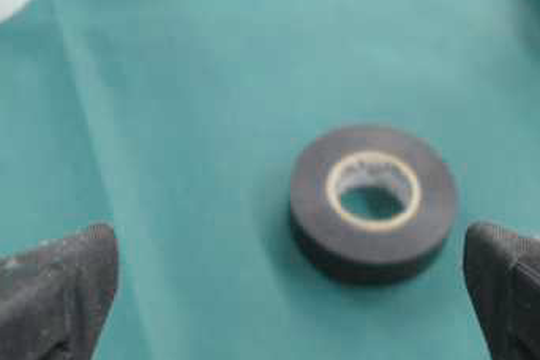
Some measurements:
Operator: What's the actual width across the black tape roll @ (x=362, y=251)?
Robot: 6.5 centimeters.
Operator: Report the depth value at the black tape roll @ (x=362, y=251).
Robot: 38.0 centimeters.
